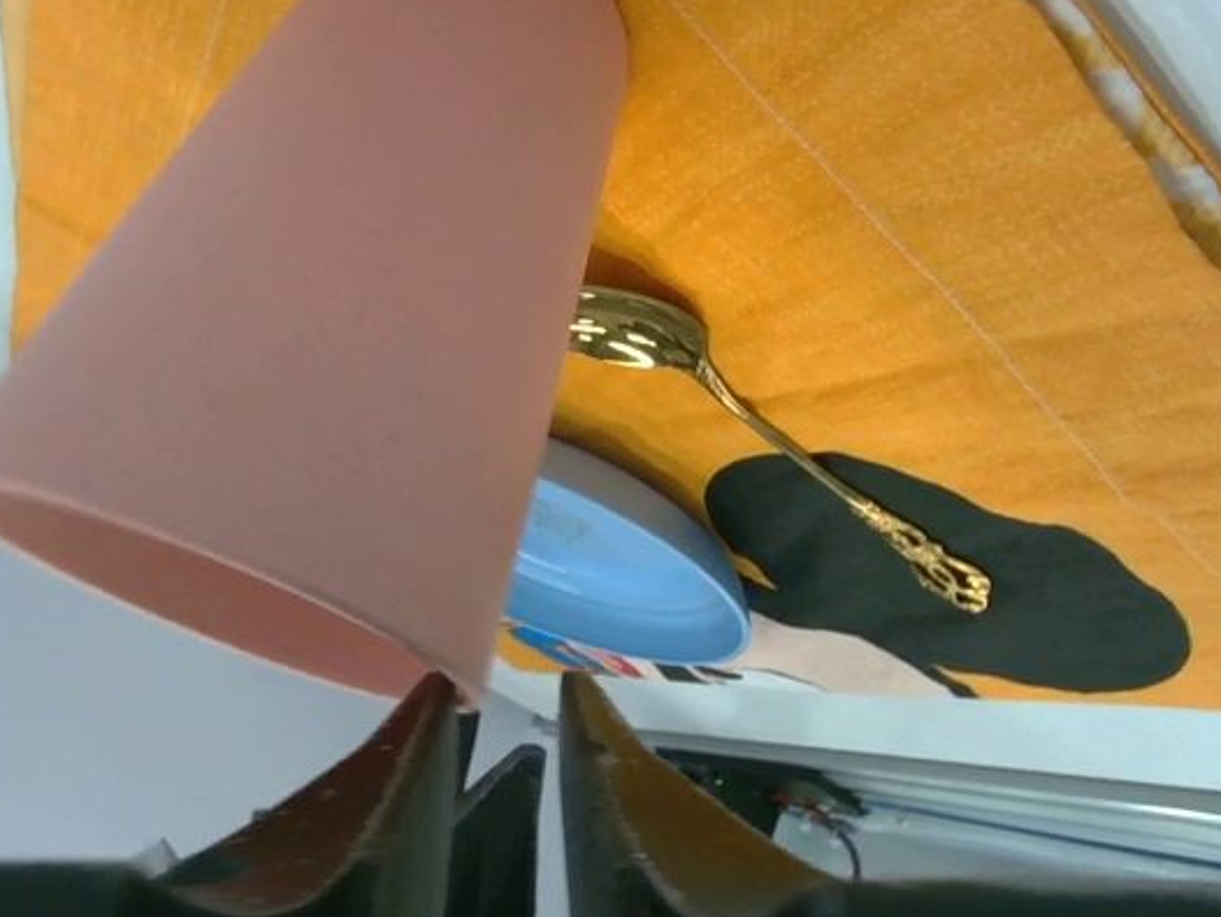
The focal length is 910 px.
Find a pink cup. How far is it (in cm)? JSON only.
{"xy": [268, 425], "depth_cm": 11.0}
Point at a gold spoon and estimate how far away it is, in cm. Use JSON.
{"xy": [625, 328], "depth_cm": 22.9}
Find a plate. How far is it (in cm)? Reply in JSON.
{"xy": [618, 572], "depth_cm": 42.8}
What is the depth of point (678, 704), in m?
0.64
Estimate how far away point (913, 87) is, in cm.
15.2
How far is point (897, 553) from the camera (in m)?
0.30
